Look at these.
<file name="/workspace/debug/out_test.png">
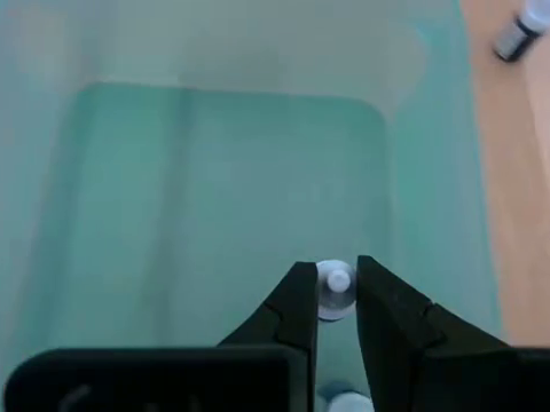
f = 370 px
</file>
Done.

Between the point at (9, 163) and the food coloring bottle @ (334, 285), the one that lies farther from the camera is the point at (9, 163).
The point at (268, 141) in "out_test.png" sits 0.188 metres from the camera.
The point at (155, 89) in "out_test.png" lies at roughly 0.197 metres from the camera.
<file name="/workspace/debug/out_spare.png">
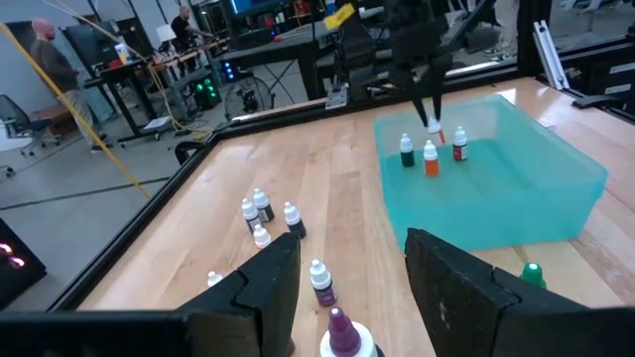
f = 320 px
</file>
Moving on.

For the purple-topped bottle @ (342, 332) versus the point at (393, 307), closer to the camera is the purple-topped bottle @ (342, 332).
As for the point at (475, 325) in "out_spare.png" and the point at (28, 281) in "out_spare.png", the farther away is the point at (28, 281) in "out_spare.png".
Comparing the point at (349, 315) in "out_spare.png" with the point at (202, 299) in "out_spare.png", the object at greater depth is the point at (349, 315) in "out_spare.png".
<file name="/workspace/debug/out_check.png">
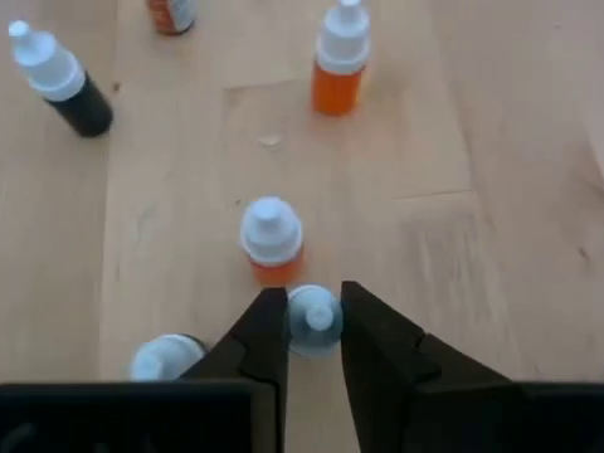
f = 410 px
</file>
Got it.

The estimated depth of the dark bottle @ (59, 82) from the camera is 0.134 metres.
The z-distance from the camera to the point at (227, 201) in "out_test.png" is 0.177 metres.
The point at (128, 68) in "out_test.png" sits 0.201 metres from the camera.
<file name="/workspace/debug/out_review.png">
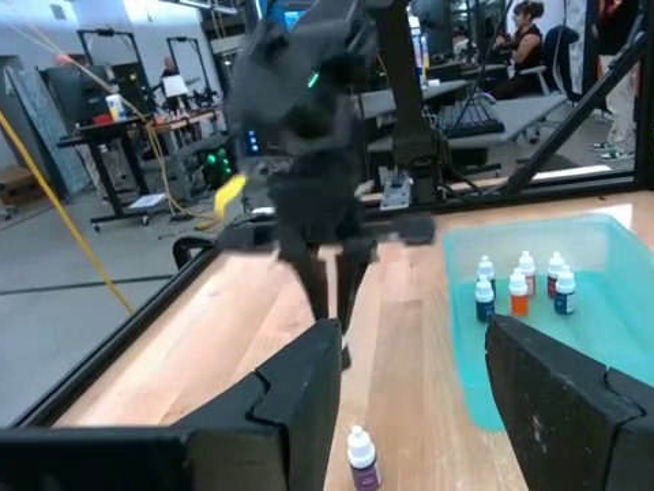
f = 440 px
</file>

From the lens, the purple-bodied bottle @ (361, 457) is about 0.278 metres away.
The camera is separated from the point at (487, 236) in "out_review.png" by 0.488 metres.
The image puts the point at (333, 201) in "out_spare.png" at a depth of 0.446 metres.
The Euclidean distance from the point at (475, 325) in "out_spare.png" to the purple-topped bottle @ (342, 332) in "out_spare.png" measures 0.091 metres.
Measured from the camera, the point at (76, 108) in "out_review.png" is 3.884 metres away.
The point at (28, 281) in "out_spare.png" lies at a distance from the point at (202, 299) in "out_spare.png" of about 2.856 metres.
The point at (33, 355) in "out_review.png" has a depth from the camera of 2.481 metres.
